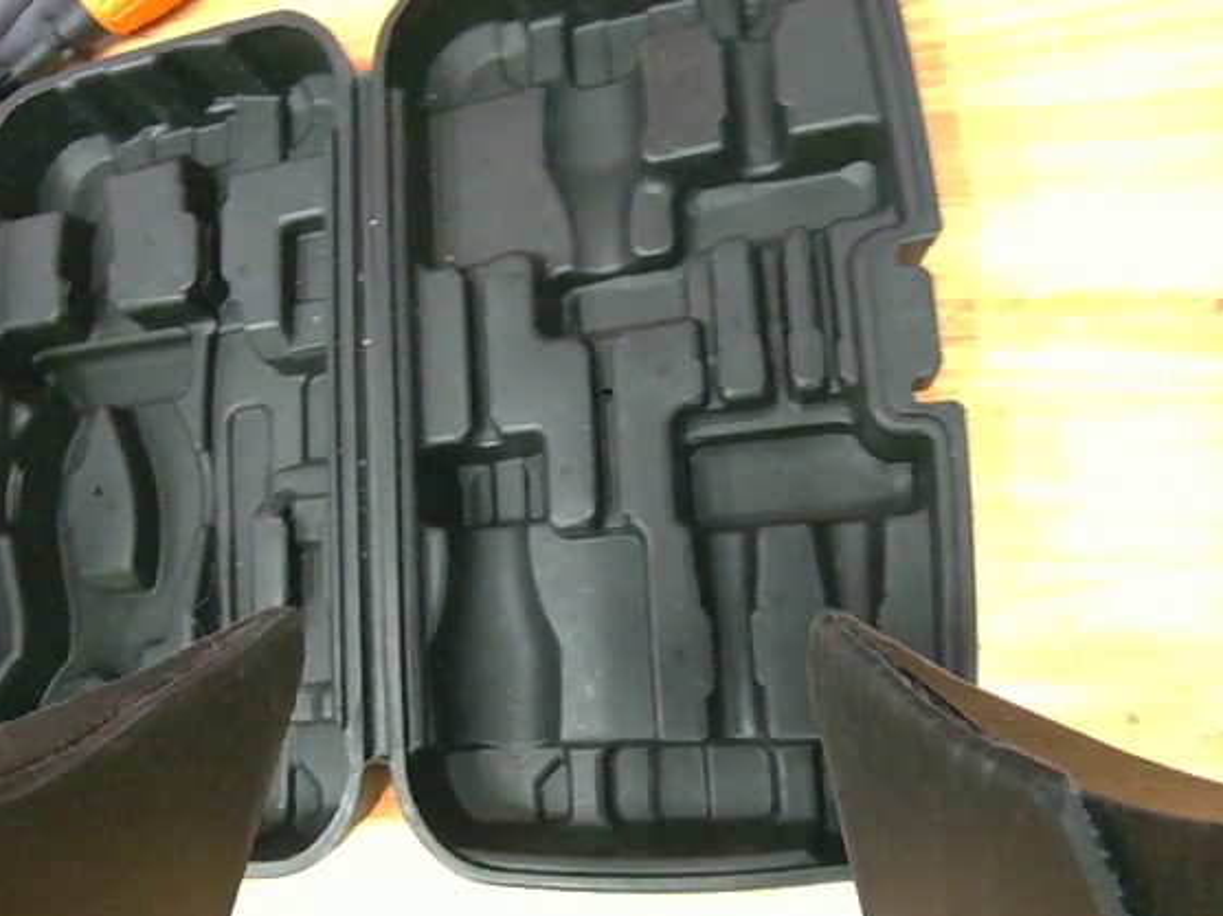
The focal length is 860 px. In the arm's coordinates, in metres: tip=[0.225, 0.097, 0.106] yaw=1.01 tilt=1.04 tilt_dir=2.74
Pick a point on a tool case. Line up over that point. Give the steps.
Tool case: at (510, 350)
Going straight down, the gripper lands at: (637, 639)
Offset right in the image ≈ -0.032 m
Offset up in the image ≈ 0.078 m
Image right, in the arm's axes = (cos(yaw), sin(yaw)) = (cos(1.01), sin(1.01)) = (0.532, 0.847)
Image up, in the arm's axes = (-sin(yaw), cos(yaw)) = (-0.847, 0.532)
Move = offset right × image right + offset up × image up = -0.032 × (0.532, 0.847) + 0.078 × (-0.847, 0.532) = (-0.083, 0.014) m
Goal = tip + move = (0.225, 0.097) + (-0.083, 0.014) = (0.142, 0.111) m
Length of the move = √((-0.083)² + 0.014²) = 0.084 m
Lined up to begin with (within 0.02 m)? 0.084 ≥ 0.02, so no
